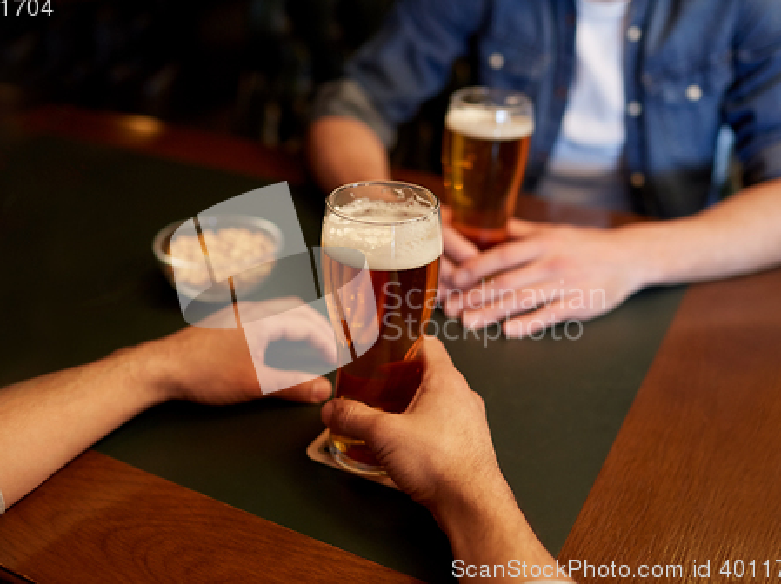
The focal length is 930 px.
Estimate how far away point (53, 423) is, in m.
0.604
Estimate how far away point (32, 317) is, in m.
0.737
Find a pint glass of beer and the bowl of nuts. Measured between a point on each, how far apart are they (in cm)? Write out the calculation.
Pint glass of beer: at (381, 296), depth ≈ 59.7 cm
Bowl of nuts: at (218, 256), depth ≈ 76.0 cm
Offset in the image plane ≈ 13.8 cm
Depth offset = 76.0 - 59.7 = 16.3 cm
Distance = √(offset in the image plane² + depth offset²) = √(13.8² + 16.3²) = 21.4 cm
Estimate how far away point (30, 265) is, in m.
0.807
